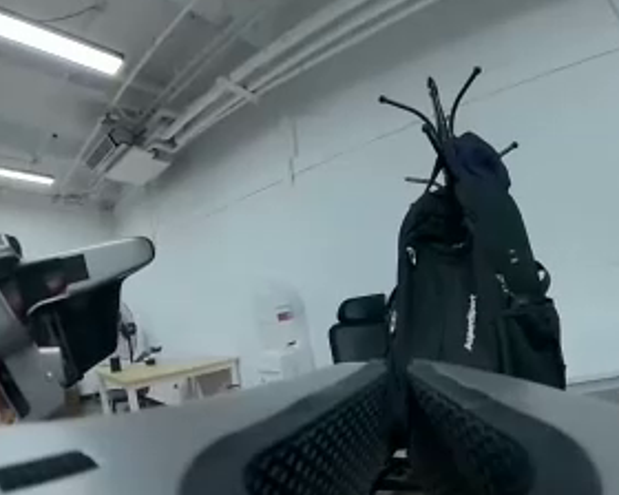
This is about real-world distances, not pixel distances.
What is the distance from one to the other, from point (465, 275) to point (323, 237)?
69.26 inches

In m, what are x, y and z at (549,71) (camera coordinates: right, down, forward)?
(1.228, -0.934, 1.306)

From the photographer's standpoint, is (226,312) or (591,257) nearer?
(591,257)

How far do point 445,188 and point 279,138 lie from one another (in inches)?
87.12

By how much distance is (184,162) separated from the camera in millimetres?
3862

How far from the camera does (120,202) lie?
17.819ft

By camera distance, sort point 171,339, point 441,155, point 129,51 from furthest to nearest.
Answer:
1. point 171,339
2. point 129,51
3. point 441,155

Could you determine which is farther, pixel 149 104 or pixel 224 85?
pixel 149 104

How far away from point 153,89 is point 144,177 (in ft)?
3.867

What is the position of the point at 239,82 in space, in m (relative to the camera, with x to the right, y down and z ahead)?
(-0.547, -1.165, 2.304)

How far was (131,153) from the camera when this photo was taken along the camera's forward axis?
11.251 feet

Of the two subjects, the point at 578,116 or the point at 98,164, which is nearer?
the point at 578,116

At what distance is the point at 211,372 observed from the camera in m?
2.970

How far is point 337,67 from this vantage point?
2346mm

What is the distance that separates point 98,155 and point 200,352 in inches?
93.31

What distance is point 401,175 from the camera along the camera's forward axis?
1.945m

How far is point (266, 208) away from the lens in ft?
9.079

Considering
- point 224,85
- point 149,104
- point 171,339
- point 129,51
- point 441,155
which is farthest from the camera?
point 171,339

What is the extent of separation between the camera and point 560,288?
4.321 ft

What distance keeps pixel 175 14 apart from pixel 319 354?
115.40 inches

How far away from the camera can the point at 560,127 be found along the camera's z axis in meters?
1.290

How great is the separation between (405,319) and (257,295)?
1966 millimetres

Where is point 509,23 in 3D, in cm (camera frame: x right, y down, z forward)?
(110.2, -132.0, 144.2)
